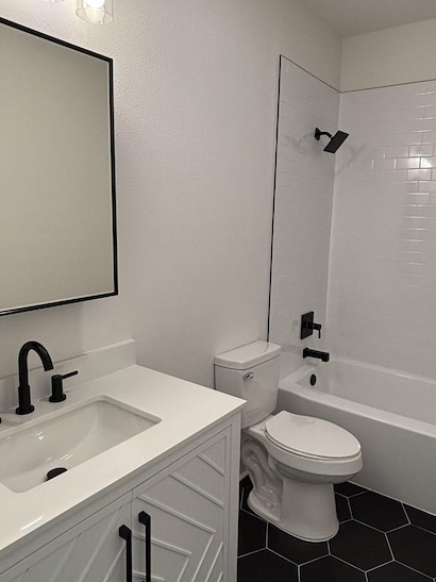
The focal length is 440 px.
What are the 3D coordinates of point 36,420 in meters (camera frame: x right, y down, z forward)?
(-0.51, 0.37, 1.31)

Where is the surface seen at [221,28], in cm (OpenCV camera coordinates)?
(2, -117, 194)

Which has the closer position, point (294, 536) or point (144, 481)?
point (144, 481)

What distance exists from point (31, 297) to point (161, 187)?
676 mm

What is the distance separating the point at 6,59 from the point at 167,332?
3.65 ft

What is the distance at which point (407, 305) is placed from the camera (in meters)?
2.87

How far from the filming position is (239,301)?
2.32m

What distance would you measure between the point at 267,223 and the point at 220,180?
1.58ft

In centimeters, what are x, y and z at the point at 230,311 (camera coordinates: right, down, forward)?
(7, 10, 226)

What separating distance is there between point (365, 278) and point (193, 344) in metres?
1.54

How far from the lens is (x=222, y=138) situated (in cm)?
204

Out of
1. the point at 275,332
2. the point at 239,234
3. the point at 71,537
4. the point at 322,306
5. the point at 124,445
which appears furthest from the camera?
the point at 322,306

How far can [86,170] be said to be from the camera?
1.47 metres

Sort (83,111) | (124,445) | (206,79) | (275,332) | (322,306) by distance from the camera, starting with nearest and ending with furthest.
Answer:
(124,445), (83,111), (206,79), (275,332), (322,306)

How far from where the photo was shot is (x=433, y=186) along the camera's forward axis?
8.81 ft

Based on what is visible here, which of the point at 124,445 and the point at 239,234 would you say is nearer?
the point at 124,445

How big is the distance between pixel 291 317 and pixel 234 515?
1483mm

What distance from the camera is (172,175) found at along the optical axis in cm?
181

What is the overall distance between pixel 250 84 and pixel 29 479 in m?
1.89

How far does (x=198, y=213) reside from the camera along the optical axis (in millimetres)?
1964

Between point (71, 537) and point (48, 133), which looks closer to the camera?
point (71, 537)

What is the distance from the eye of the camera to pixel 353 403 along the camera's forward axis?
8.18 feet

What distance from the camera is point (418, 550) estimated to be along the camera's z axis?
1.99m
